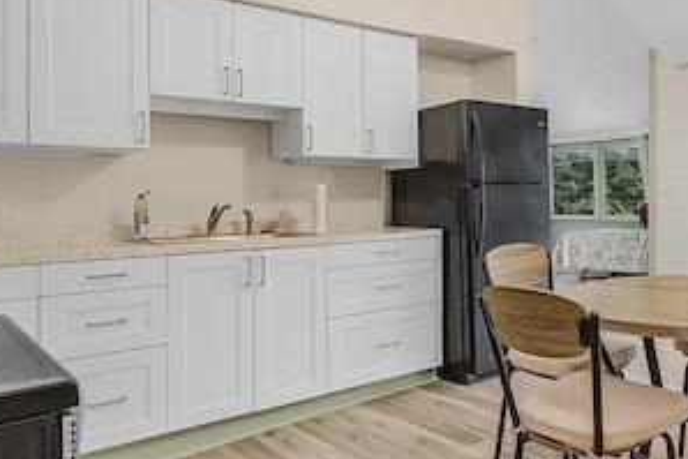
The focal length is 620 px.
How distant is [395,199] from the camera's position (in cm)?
425

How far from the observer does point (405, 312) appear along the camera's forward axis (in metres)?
3.68

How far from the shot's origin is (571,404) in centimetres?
185

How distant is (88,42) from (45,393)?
95.2 inches

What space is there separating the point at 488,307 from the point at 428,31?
8.42ft

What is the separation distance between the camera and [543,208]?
3955mm

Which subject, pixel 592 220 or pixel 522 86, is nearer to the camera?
pixel 522 86

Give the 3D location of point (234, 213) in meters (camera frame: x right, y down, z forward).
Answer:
(-0.56, -0.09, 3.70)

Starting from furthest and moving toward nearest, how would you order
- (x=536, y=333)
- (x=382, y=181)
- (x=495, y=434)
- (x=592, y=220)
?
(x=592, y=220), (x=382, y=181), (x=495, y=434), (x=536, y=333)

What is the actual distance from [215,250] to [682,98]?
15.1 ft

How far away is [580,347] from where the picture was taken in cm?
155

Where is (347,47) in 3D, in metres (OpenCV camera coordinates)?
(0.05, -1.05, 3.66)

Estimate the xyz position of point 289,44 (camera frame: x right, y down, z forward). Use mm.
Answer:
(-253, -992, 3469)

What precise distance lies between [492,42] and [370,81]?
41.1 inches

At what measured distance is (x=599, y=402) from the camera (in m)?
1.55

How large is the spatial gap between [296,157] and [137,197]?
83 cm

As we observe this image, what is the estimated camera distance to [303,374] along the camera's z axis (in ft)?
10.8

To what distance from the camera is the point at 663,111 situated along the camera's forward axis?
5516 mm

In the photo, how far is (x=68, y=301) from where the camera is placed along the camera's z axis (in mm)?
2742

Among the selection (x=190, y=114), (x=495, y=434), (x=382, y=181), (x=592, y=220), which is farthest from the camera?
(x=592, y=220)

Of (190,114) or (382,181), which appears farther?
(382,181)

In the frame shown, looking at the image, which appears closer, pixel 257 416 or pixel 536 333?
pixel 536 333

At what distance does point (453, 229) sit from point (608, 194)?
5.91 meters
